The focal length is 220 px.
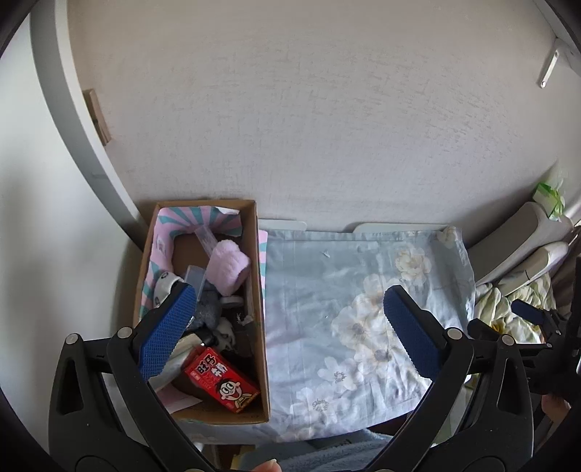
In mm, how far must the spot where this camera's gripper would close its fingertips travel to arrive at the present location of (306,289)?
303

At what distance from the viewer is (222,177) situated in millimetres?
336

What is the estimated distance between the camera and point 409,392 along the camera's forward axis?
0.32 m

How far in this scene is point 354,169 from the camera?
33.1 centimetres

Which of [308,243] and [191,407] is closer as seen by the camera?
[191,407]

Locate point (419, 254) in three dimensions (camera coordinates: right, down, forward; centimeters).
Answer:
(33.4, 4.4, 50.3)

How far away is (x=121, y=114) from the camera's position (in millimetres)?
201

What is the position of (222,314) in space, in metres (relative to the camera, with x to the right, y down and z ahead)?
(-0.116, 0.135, 0.359)

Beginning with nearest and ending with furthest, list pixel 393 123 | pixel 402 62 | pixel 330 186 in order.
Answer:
pixel 402 62, pixel 393 123, pixel 330 186

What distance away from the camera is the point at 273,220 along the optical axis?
1.486ft

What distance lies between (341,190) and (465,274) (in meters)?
0.41

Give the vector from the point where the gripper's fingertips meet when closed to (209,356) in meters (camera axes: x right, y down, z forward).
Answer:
(-0.117, 0.141, 0.151)

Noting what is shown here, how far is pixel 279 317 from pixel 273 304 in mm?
27

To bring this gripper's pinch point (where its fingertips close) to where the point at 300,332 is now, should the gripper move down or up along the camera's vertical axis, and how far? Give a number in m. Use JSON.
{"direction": "down", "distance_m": 0.138}

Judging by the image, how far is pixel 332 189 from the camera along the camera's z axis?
0.38 metres

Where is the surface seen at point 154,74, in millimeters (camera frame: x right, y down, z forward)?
(-154, -186, 169)

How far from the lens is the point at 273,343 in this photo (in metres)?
0.36

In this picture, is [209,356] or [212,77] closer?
[212,77]

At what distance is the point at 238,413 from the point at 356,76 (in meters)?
0.47

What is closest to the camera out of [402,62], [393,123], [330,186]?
[402,62]

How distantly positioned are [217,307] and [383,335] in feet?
1.05

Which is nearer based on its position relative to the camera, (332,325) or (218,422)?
(218,422)

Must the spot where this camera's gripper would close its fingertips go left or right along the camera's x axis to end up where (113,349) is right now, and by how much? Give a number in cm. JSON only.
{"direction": "left", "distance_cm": 6.2}

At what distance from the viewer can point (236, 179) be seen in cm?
34.5

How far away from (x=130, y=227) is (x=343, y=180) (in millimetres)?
398

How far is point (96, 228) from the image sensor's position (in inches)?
9.56

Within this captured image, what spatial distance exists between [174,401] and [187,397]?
2.7cm
